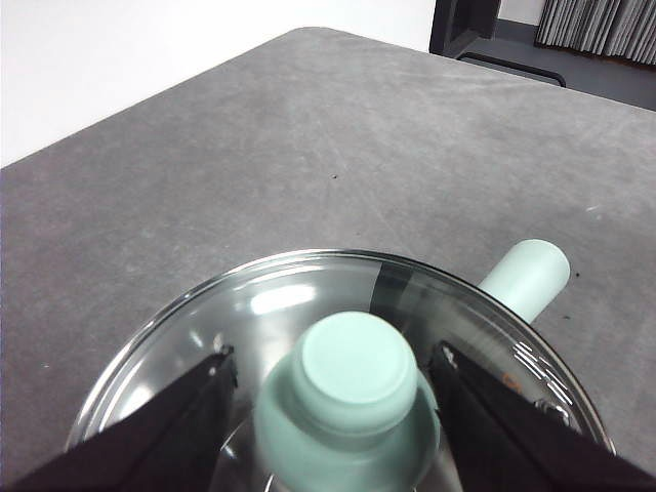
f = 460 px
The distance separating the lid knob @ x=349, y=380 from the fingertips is 1.9 cm.
